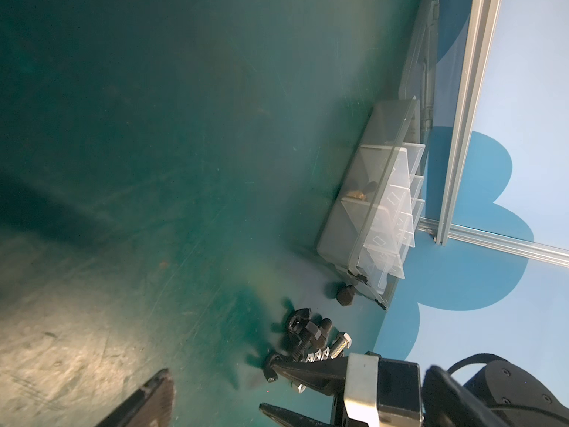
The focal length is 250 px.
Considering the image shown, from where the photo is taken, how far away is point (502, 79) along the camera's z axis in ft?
1.285

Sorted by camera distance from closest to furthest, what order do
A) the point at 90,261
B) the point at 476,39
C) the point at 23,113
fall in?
the point at 23,113 < the point at 90,261 < the point at 476,39

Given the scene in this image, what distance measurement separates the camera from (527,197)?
54.2 cm

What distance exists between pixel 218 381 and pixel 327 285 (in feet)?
0.559

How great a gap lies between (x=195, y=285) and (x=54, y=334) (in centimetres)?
6.4

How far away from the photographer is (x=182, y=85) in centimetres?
12.1

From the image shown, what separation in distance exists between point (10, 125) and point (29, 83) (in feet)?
0.045

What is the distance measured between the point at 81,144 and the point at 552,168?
2.343 ft

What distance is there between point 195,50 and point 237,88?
28mm

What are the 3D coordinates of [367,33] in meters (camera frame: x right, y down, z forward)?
(0.081, -0.162, 0.240)

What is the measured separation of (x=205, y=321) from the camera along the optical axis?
0.555 ft

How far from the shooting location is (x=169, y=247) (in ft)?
0.446

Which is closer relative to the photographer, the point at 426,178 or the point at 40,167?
the point at 40,167

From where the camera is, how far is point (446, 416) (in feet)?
0.245

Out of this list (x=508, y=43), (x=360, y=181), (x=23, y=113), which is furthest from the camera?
(x=508, y=43)

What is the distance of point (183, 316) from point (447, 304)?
2.593 feet

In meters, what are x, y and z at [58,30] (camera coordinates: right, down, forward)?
(-0.073, -0.055, 0.088)

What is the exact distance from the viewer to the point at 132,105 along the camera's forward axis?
10.8 centimetres

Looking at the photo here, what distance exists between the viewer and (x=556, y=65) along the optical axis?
0.347 metres

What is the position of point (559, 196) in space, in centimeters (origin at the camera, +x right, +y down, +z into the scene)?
(59.7, -3.6, 50.2)

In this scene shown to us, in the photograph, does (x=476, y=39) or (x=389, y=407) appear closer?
(x=389, y=407)

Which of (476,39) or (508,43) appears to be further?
(508,43)

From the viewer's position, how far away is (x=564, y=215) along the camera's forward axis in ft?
1.743
